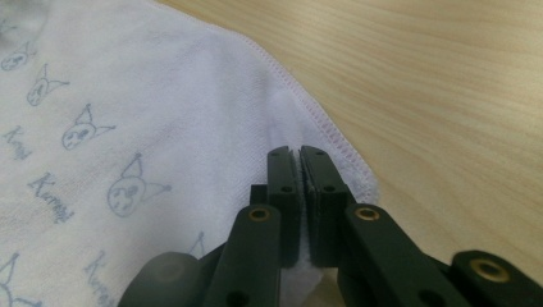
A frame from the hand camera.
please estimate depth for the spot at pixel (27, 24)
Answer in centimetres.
22.0

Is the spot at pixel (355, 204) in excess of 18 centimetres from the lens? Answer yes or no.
No

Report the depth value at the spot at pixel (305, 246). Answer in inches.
3.3

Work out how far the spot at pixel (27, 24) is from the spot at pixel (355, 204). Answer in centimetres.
28.5

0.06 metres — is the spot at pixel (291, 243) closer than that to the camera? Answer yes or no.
No

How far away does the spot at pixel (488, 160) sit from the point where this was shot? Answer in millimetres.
112

